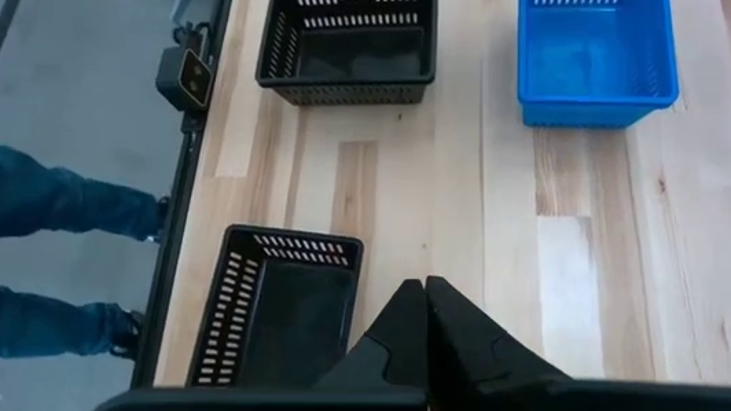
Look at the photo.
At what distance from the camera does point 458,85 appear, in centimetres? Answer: 43.2 cm.
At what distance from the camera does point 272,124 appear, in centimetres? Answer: 45.0 cm.
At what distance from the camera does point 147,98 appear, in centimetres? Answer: 160.5 cm.
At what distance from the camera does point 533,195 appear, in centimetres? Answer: 38.0 cm.
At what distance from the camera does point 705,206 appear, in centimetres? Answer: 35.4 cm.
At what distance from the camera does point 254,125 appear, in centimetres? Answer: 45.3 cm.
